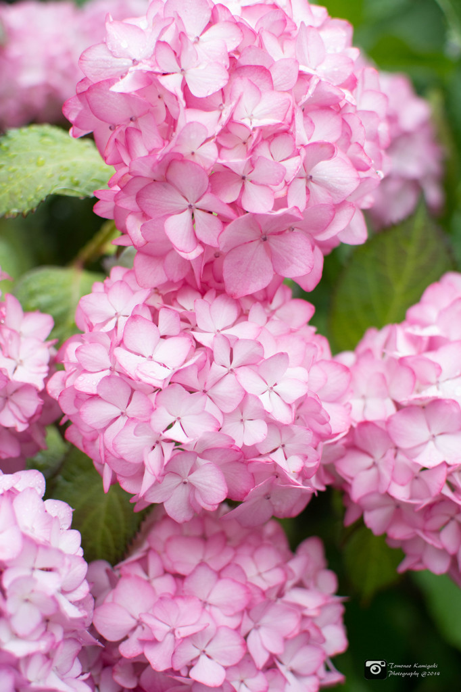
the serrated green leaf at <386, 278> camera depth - 51 cm
